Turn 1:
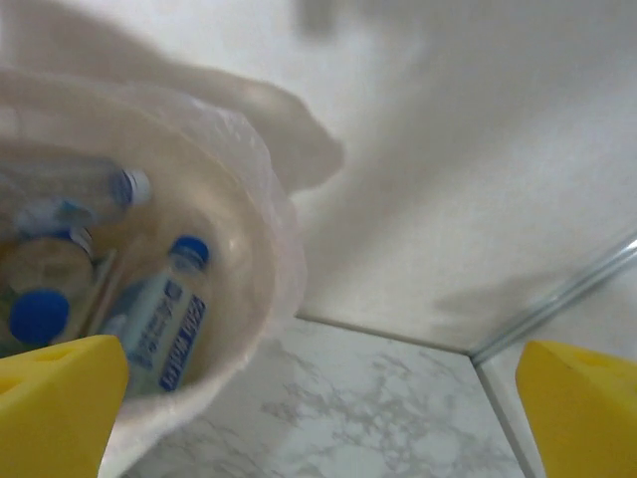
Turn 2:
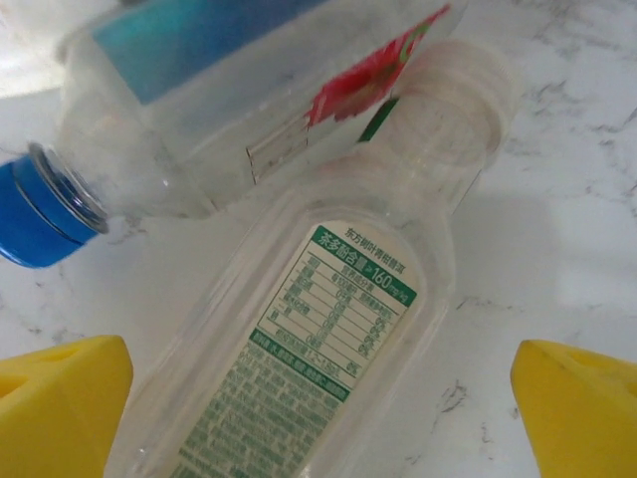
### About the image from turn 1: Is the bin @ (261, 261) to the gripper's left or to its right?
Left.

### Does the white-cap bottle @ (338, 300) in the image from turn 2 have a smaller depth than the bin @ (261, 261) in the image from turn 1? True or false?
True.

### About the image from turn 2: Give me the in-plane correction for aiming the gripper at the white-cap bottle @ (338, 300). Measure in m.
0.004 m right, then 0.015 m up.

